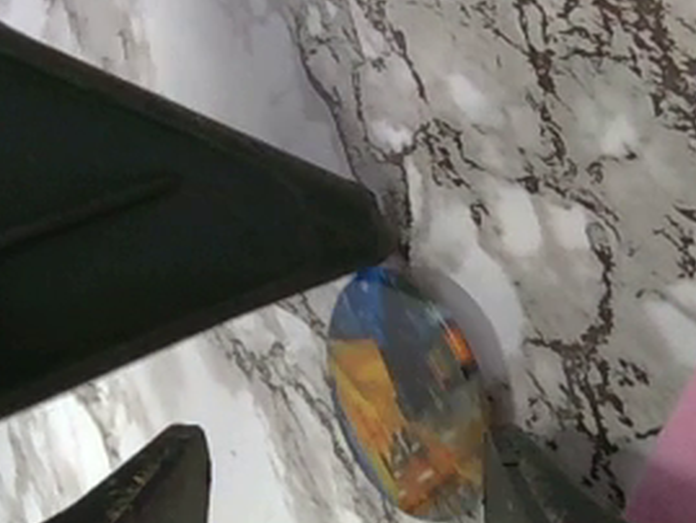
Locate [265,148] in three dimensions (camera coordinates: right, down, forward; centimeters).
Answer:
(-1.3, -1.8, 16.1)

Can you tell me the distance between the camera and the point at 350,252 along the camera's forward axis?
0.543 feet

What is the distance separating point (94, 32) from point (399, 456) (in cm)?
17.1

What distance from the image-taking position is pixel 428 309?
163 mm

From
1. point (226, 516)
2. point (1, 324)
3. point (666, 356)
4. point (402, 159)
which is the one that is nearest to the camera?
point (666, 356)

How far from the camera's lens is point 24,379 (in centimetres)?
15.0

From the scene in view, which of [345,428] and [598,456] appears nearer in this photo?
[598,456]

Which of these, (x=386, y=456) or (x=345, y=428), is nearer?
(x=386, y=456)

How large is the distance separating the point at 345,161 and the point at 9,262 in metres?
0.064

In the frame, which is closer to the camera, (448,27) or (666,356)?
(666,356)

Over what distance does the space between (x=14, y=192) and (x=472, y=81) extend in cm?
7.0

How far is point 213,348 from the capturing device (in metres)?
0.240

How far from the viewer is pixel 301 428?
8.22 inches

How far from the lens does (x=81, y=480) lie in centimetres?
33.1

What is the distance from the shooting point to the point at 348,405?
179mm

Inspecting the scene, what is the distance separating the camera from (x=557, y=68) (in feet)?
0.463

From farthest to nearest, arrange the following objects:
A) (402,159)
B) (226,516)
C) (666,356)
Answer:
(226,516), (402,159), (666,356)

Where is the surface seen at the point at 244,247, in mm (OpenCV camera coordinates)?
(-16, -2, 161)

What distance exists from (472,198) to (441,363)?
26mm

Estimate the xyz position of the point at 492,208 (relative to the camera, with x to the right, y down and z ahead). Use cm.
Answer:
(2.2, -0.8, 15.5)

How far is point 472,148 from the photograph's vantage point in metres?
0.158

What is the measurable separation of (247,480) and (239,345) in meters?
0.031

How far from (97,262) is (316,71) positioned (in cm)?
6.1
